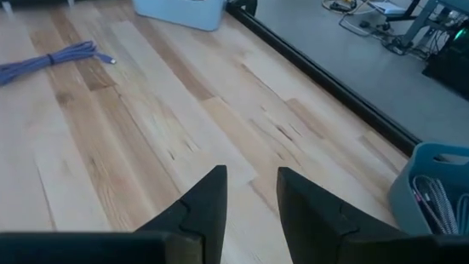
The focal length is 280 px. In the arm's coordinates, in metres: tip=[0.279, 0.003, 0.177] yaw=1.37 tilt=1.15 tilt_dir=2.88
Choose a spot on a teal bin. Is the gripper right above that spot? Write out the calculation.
Teal bin: at (461, 166)
Where the gripper would land: below the image
Offset right in the image ≈ 0.305 m
Offset up in the image ≈ 0.150 m
Image right, in the arm's axes = (cos(yaw), sin(yaw)) = (cos(1.37), sin(1.37)) = (0.199, 0.980)
Image up, in the arm's axes = (-sin(yaw), cos(yaw)) = (-0.980, 0.199)
Move = offset right · image right + offset up · image up = 0.305 · (0.199, 0.980) + 0.150 · (-0.980, 0.199) = (-0.086, 0.329) m
Goal = tip + move = (0.279, 0.003) + (-0.086, 0.329) = (0.193, 0.332) m
Length of the move = √((-0.086)² + 0.329²) = 0.340 m
Lined up (within 0.02 m)? 0.340 ≥ 0.02, so no
